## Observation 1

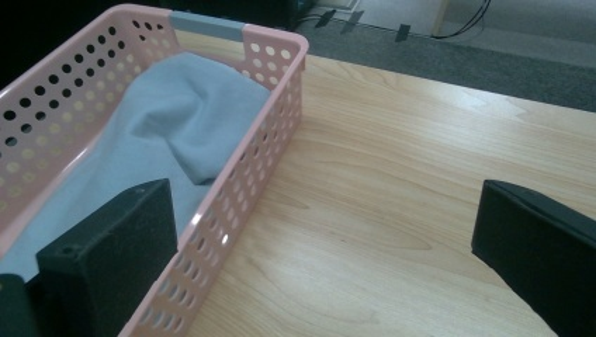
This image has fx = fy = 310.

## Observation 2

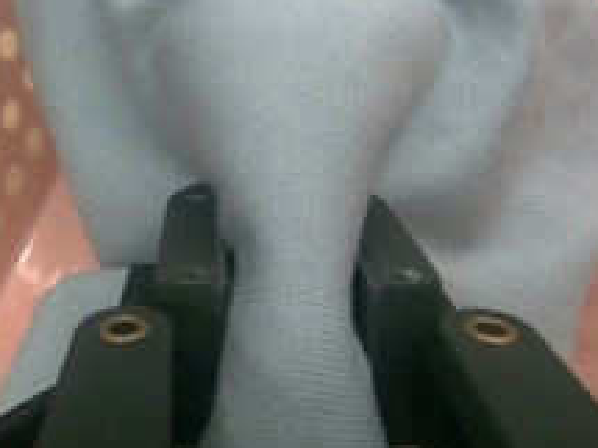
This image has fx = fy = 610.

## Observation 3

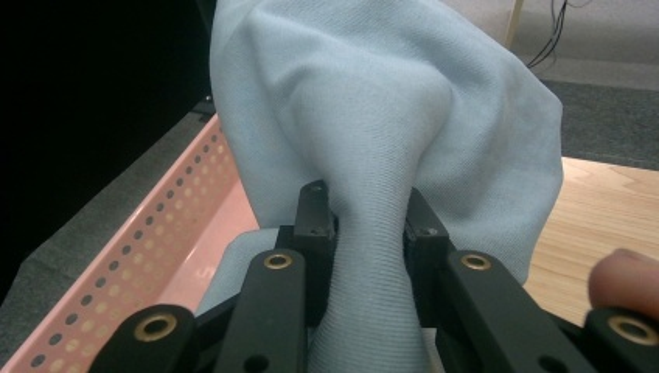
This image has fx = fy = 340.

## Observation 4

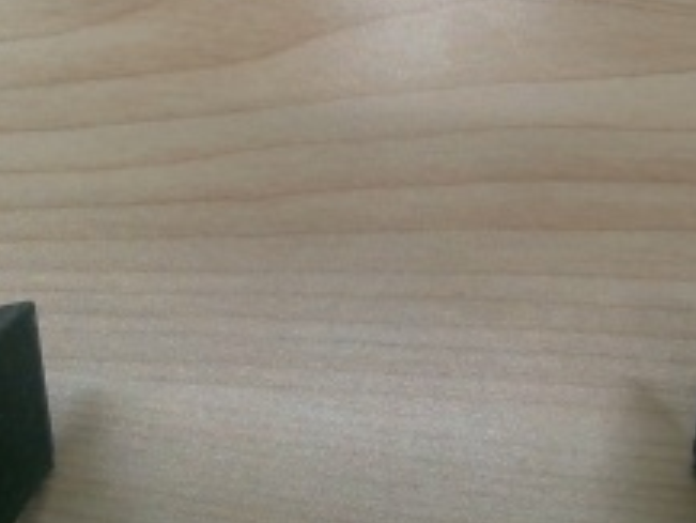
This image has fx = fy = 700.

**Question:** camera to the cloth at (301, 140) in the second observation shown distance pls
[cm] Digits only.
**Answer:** 8.5

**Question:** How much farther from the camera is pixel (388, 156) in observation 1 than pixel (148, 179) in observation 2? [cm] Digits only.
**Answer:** 16.8

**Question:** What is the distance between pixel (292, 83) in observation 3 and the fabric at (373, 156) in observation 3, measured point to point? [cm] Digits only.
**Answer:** 3.4

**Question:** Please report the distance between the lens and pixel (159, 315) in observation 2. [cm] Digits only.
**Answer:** 7.1

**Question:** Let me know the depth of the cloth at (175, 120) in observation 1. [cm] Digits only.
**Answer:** 26.6

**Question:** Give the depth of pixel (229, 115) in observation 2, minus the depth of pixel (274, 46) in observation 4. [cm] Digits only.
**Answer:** -4.9

